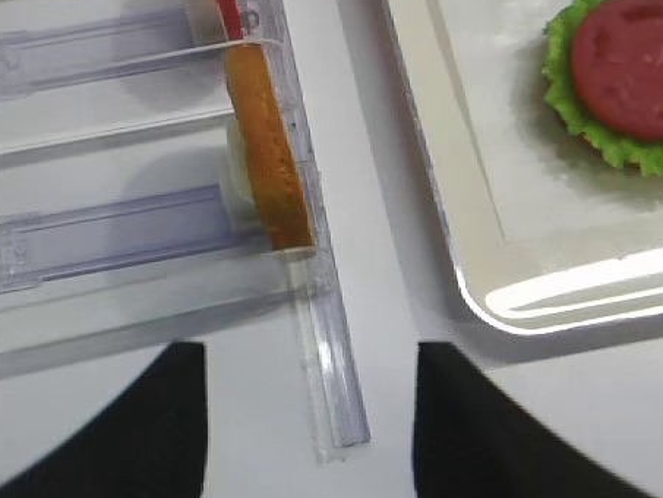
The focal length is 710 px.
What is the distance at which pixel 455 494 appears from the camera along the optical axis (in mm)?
96

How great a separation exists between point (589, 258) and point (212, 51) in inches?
8.98

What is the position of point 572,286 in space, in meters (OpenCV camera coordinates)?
(0.116, 0.018, 0.350)

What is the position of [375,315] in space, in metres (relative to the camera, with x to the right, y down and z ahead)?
(0.021, 0.032, 0.348)

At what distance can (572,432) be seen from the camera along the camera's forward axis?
32.9 cm

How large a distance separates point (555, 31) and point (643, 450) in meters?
0.207

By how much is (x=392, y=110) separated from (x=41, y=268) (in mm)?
200

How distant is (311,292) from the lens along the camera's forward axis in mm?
353

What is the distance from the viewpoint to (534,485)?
0.249 ft

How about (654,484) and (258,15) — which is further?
(258,15)

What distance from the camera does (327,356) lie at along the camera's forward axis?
342mm

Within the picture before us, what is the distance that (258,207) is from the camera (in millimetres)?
280

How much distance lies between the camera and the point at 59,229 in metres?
0.366

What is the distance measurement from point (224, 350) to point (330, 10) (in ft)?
0.663

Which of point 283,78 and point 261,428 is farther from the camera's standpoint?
point 283,78

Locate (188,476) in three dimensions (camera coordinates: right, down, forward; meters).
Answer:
(-0.021, 0.033, 0.105)

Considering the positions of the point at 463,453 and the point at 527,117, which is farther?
the point at 527,117

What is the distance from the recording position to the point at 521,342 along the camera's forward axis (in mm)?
343

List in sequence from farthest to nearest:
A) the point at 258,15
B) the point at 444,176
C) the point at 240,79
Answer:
the point at 258,15 > the point at 444,176 > the point at 240,79

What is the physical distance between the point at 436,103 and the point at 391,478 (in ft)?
0.629

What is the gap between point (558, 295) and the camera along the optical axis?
1.143ft

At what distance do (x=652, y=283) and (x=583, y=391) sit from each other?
0.063 metres

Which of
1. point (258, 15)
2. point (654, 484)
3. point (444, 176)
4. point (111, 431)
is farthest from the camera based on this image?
point (258, 15)
